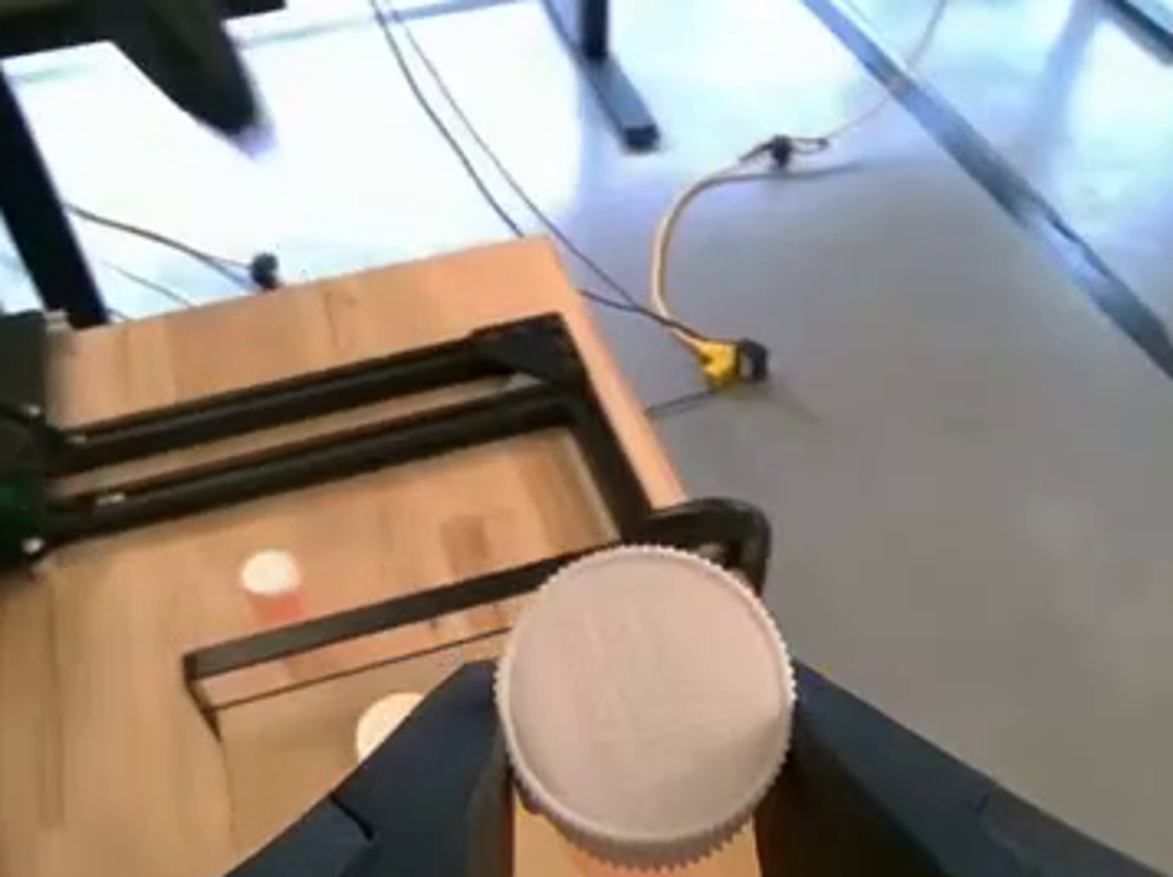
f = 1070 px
**Please check if the white cap near (x=642, y=681)'s width goes beyond 0.01 m. Write 1 for yes and 0 for no.**
1

